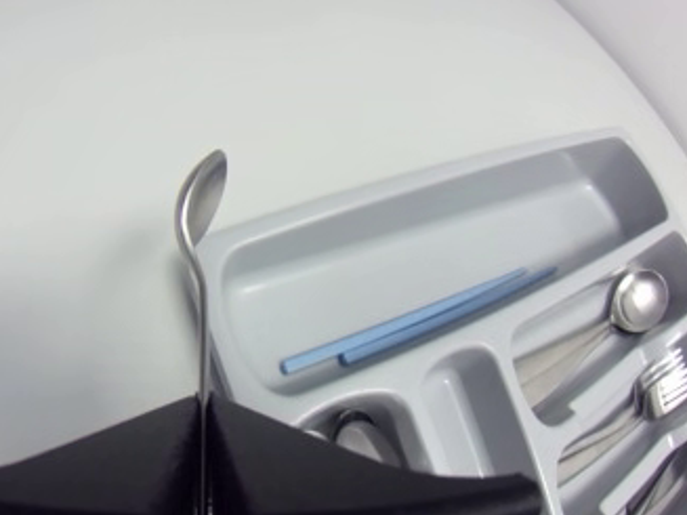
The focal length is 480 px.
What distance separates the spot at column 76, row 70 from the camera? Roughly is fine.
28 cm
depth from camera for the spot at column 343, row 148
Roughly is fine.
31 cm
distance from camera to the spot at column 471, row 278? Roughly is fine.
29 cm
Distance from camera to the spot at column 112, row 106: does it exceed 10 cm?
yes
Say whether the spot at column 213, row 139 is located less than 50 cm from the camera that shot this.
yes
